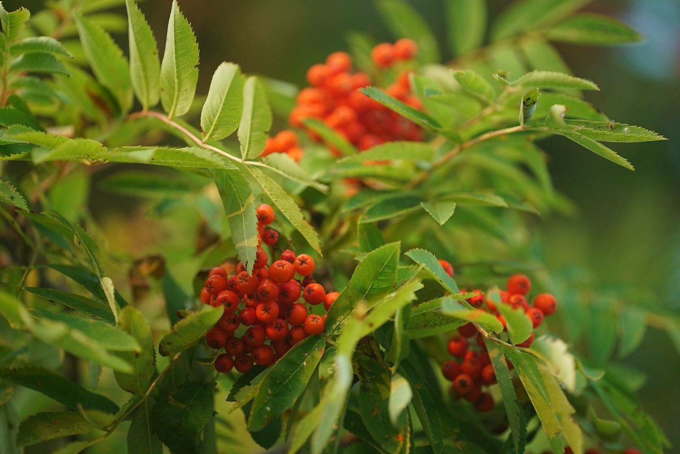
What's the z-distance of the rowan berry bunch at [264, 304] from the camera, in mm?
I'd estimate 389 millimetres.
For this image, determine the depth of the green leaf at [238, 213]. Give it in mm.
Roughly 390 millimetres.
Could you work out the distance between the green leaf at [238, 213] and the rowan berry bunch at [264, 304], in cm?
Around 4.5 centimetres, point to point.
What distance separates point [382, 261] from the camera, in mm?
The depth is 370 millimetres.
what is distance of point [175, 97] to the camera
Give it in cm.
Depth: 42.4 centimetres.
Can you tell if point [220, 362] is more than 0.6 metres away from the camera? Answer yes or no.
no
